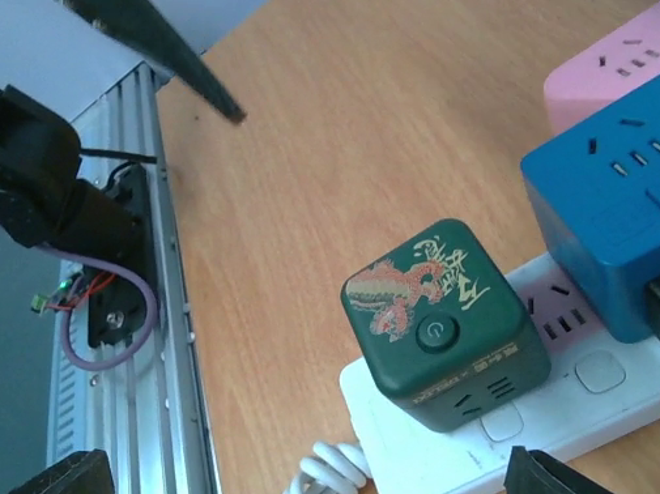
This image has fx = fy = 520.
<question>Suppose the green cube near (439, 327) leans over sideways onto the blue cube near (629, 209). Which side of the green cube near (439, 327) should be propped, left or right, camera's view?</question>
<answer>Right.</answer>
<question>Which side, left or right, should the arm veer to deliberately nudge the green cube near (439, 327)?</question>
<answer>Right.</answer>
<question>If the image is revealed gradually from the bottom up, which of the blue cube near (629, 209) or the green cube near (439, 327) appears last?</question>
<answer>The blue cube.</answer>
